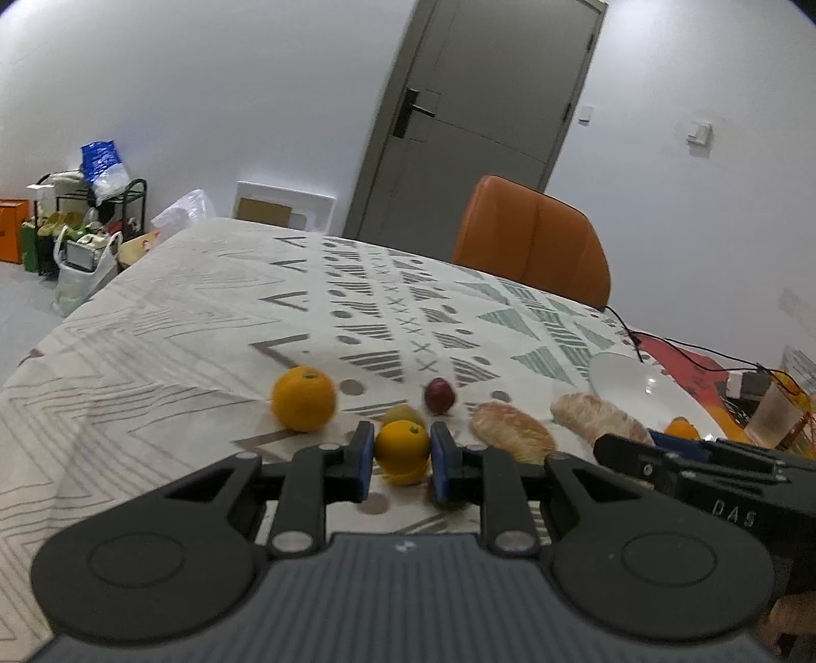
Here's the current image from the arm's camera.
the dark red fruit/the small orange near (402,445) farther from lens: the dark red fruit
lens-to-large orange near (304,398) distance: 0.198 m
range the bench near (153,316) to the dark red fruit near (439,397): 0.221 m
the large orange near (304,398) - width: 0.038 m
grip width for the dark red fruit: 0.022 m
